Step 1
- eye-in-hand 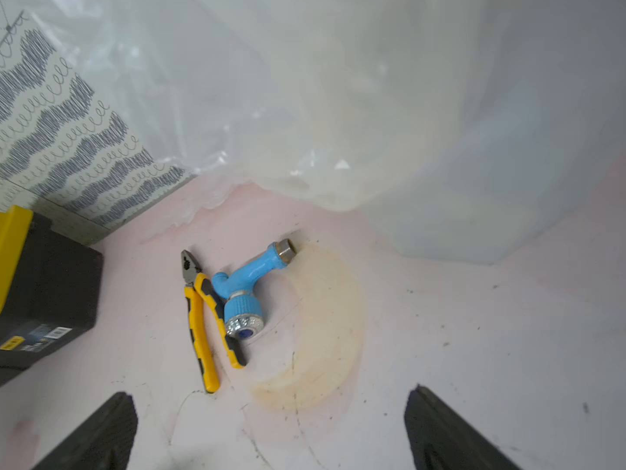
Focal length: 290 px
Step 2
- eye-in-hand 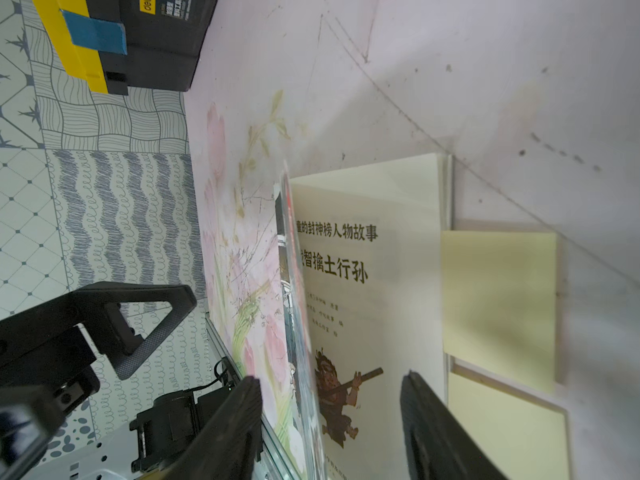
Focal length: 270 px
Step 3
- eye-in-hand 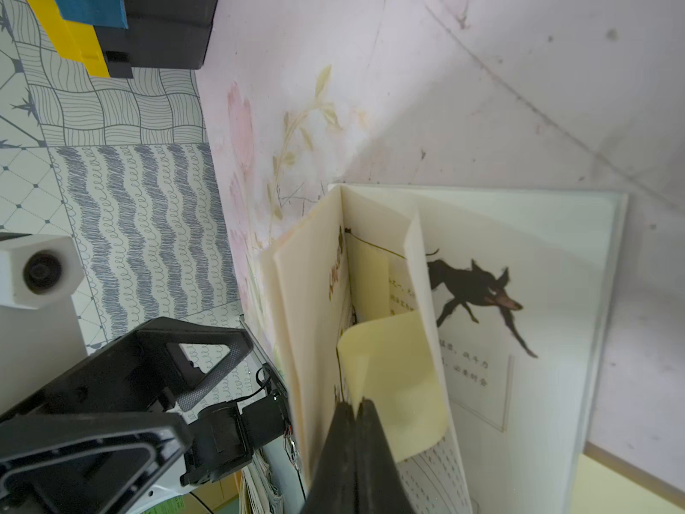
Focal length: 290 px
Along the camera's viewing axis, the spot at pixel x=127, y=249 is 23.5 inches out.
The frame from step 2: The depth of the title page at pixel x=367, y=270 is 6.5 inches.
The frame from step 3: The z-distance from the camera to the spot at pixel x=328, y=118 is 8.1 inches.
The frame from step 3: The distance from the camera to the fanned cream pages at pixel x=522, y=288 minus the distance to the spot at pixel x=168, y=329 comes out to -3.8 inches.
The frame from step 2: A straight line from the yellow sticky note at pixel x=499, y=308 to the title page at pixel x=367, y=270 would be 2.9 inches long.
